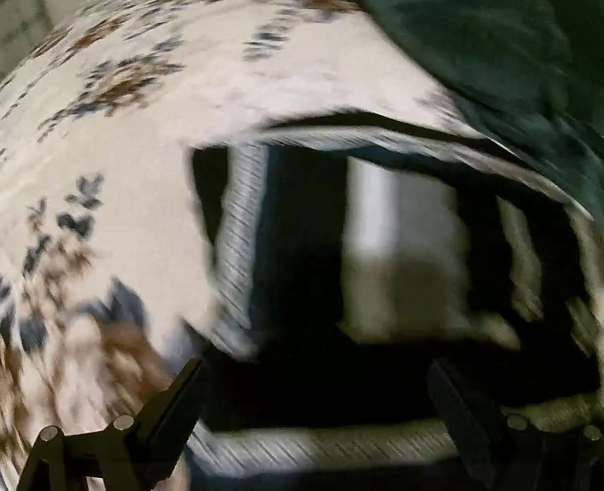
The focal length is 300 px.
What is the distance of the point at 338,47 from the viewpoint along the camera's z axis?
39.8 centimetres

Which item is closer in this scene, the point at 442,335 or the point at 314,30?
the point at 442,335

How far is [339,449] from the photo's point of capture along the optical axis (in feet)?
0.541

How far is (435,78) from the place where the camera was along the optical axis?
37.8 centimetres

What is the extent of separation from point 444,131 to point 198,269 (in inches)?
12.69

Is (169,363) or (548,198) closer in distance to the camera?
(169,363)

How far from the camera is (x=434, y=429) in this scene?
0.169 m

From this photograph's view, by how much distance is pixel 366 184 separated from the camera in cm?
26.8

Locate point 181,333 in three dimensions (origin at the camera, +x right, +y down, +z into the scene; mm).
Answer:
(-92, 64, 207)

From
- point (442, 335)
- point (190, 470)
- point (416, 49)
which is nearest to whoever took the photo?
point (190, 470)

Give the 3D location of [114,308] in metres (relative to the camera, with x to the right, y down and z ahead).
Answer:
(-0.162, 0.049, 0.218)

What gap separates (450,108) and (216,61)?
33.8 cm

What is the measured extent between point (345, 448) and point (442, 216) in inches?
8.54

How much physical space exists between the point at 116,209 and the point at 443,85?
0.460 meters

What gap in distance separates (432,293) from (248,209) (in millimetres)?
168

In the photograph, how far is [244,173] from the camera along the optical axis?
269 mm

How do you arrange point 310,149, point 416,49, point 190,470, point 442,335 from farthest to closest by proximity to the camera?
point 416,49 → point 310,149 → point 442,335 → point 190,470

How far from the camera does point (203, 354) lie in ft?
0.654

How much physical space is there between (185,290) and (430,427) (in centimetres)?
21.4

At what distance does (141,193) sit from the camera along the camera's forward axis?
27.4 centimetres

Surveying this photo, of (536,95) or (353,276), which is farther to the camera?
(536,95)

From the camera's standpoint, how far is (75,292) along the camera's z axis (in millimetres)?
224

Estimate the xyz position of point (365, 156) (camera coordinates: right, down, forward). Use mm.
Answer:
(61, -90, 285)
